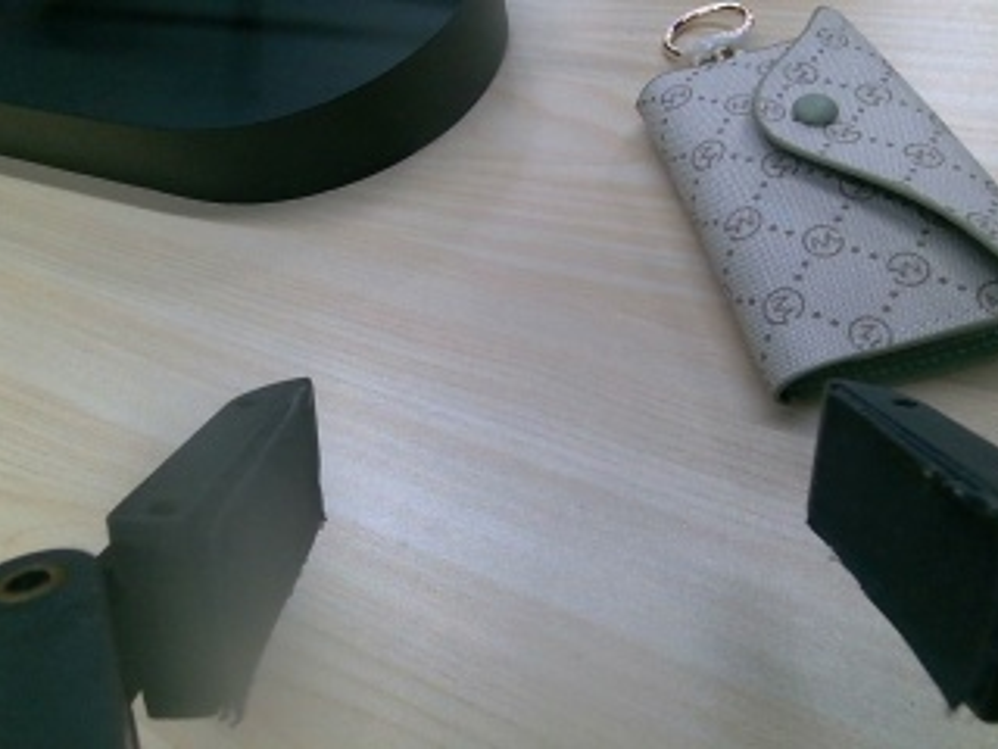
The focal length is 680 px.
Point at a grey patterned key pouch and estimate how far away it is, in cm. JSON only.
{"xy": [896, 279], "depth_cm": 14.2}
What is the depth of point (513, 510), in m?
0.150
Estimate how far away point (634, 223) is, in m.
0.188
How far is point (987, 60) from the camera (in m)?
0.201
